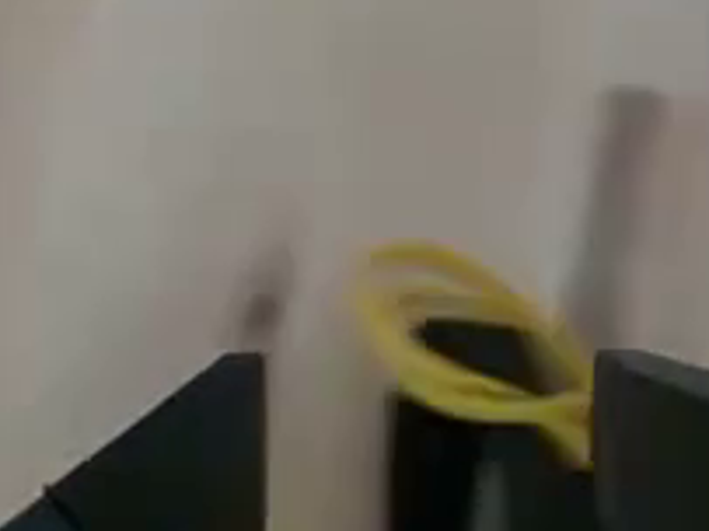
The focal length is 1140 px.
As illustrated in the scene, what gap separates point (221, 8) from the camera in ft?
0.64

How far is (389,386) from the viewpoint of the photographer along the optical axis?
0.622ft

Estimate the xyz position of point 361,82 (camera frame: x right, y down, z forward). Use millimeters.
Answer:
(1, -32, 195)

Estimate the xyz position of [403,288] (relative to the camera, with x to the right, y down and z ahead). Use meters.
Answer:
(0.008, 0.004, 0.190)

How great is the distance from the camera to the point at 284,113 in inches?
7.60

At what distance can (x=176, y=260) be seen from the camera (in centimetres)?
18.8

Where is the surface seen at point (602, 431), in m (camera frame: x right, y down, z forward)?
(0.023, 0.015, 0.108)

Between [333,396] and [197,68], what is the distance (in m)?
0.06

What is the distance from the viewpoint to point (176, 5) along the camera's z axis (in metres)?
0.19

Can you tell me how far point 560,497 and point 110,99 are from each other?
98 mm

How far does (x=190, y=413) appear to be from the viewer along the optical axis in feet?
0.29

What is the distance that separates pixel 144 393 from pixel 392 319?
1.65 inches

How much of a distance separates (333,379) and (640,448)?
3.79 inches

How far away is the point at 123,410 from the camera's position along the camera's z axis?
18.4 cm

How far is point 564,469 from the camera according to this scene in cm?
17.9

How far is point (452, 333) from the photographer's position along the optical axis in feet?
0.60

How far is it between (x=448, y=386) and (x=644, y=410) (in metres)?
0.08

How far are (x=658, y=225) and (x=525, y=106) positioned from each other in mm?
31
